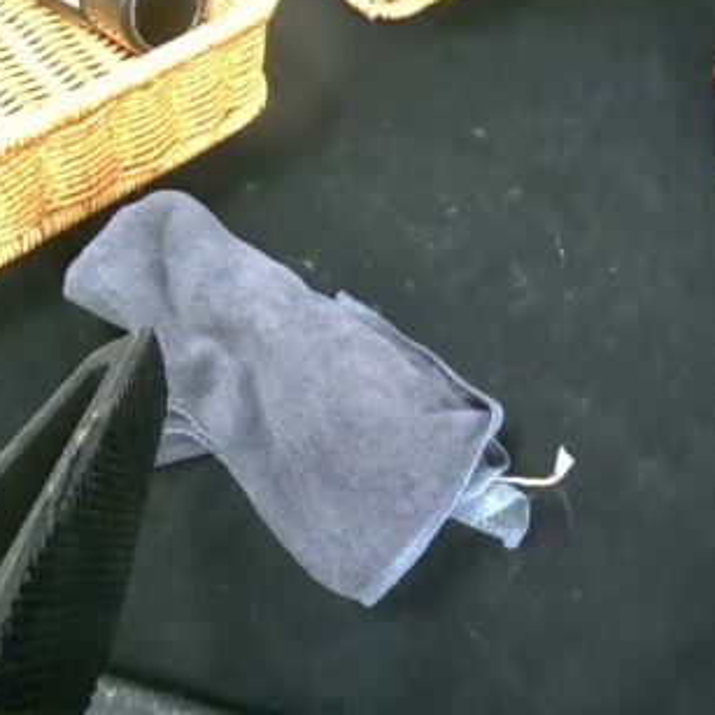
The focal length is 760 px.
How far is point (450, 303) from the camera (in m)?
0.34
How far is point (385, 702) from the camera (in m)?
0.27
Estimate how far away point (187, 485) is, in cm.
28.6
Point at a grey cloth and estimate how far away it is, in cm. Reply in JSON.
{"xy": [303, 406], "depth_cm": 26.3}
